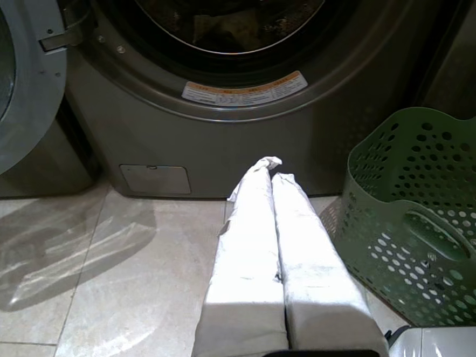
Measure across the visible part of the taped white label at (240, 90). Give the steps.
Actual size ≈ 24.1 cm
Opposite edges: (183, 97), (307, 84)
Size in pixels = √((307 - 183)² + (97 - 84)²) = 125 px
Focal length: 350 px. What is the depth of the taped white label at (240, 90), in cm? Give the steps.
Distance from the camera = focal length · actual size / size in pixels = 350 · 24.1 / 125 = 67.5 cm
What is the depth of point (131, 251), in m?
0.86
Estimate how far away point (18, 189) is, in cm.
91.5
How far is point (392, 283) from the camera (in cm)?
68.1
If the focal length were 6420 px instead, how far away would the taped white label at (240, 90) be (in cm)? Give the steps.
Distance from the camera = focal length · actual size / size in pixels = 6420 · 24.1 / 125 = 1237.8 cm
